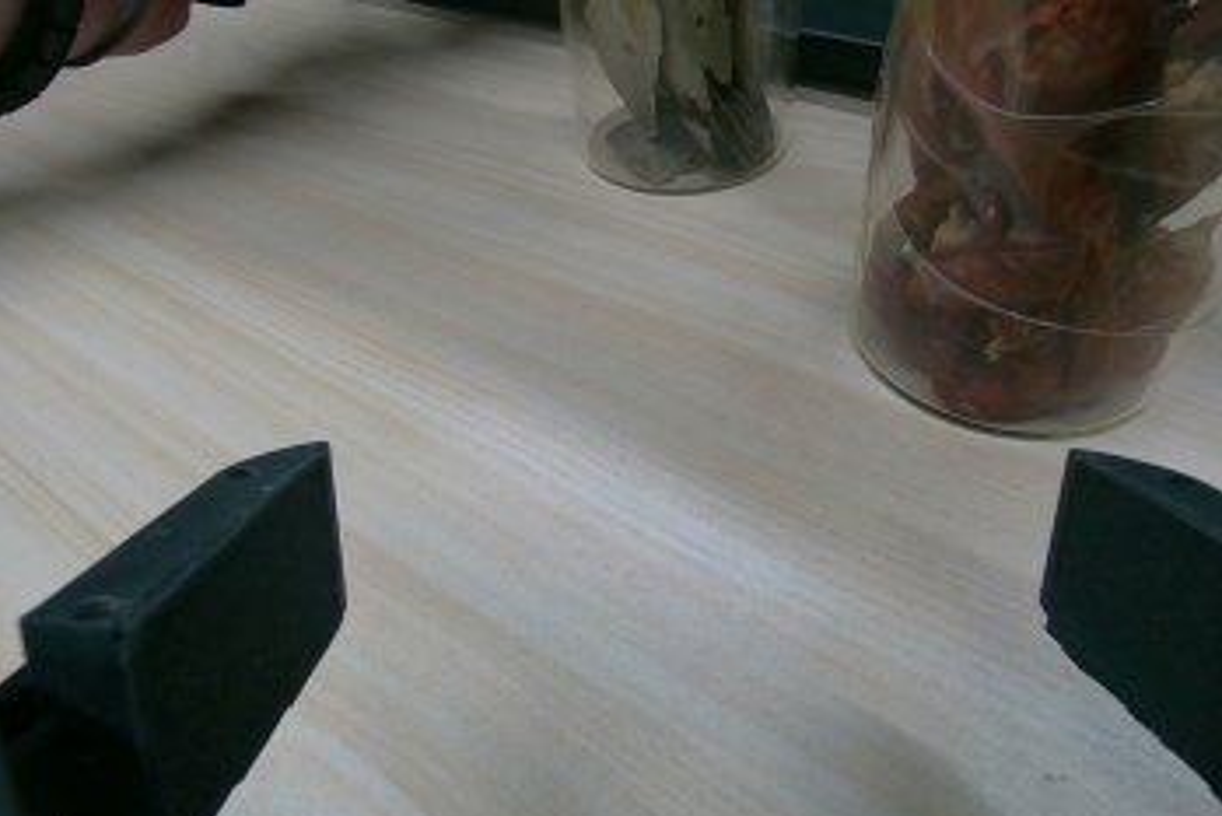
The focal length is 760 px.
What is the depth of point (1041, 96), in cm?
10.8
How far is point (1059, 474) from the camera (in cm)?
14.4
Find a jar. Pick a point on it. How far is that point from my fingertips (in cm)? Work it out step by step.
Where the fingertips would meet: at (682, 463), depth: about 11.2 cm
Jar: at (681, 61), depth: about 19.4 cm
Forward = object depth - fingertip depth = 19.4 - 11.2 = 8.2 cm
Right of the fingertips: about 0.6 cm
Down from the fingertips: about -9.8 cm
Total distance = sqrt(forward^2 + right^2 + down^2) = sqrt(8.2^2 + 0.6^2 + (-9.8)^2) = 12.8 cm
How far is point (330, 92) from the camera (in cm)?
28.7
